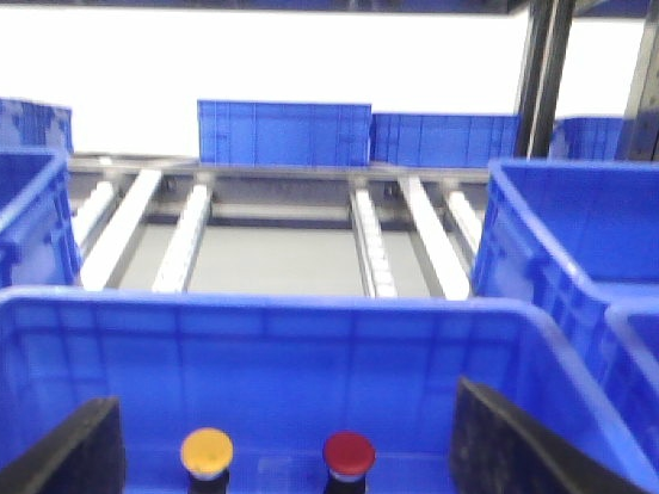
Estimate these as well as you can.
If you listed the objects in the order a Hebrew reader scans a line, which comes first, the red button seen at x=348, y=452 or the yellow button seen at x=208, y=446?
the red button

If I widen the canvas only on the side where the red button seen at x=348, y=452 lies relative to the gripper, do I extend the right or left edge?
right

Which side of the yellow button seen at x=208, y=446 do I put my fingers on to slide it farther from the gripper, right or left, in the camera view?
right

